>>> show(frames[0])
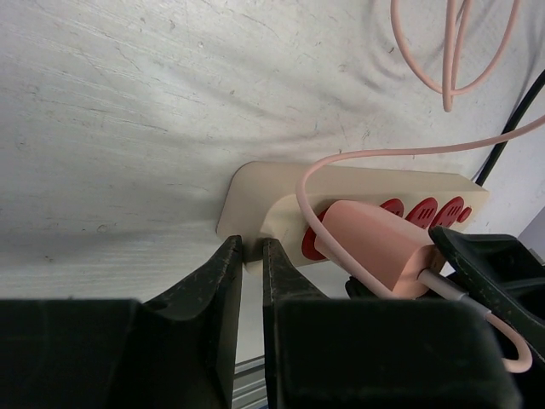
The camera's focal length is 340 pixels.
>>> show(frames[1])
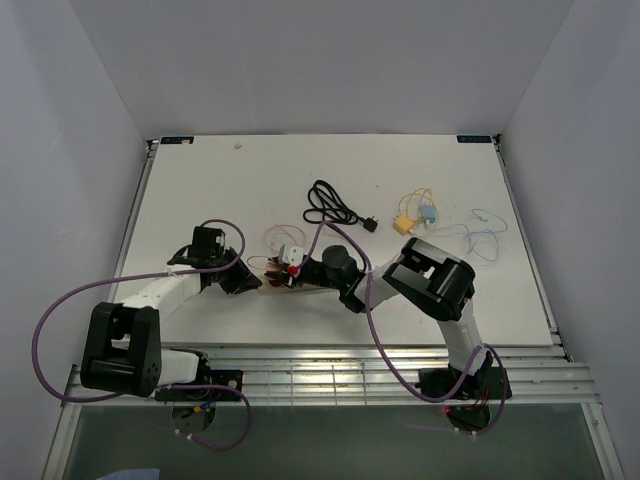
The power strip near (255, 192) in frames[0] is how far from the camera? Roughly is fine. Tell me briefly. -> About 15cm from the camera.
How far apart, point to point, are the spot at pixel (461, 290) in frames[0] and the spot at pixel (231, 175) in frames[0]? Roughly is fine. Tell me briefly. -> Approximately 11cm.
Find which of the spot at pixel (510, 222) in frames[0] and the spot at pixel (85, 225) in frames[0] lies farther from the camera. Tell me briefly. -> Looks like the spot at pixel (510, 222) in frames[0].
